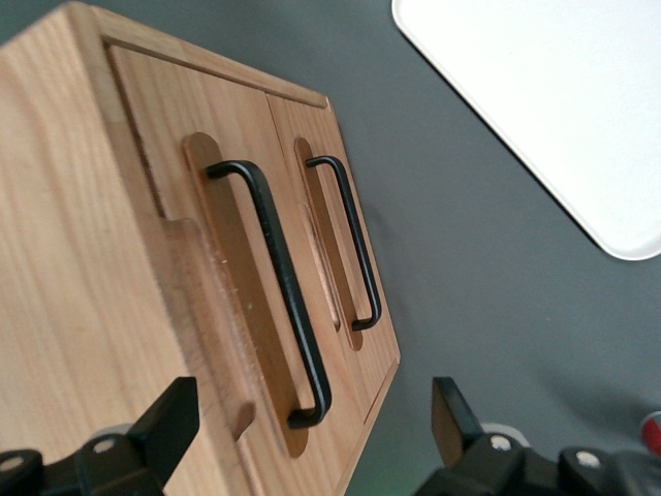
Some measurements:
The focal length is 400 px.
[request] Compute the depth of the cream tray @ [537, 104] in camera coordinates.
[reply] The cream tray @ [537, 104] sits about 40.6 cm away.
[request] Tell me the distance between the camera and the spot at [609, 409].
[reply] The depth is 44.9 cm.
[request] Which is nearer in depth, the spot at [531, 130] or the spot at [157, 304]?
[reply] The spot at [157, 304] is the nearer one.
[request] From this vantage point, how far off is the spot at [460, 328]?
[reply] Close to 49.1 cm.
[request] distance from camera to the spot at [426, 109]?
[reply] About 44.7 cm from the camera.
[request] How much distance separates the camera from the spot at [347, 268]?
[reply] 41.3 cm from the camera.
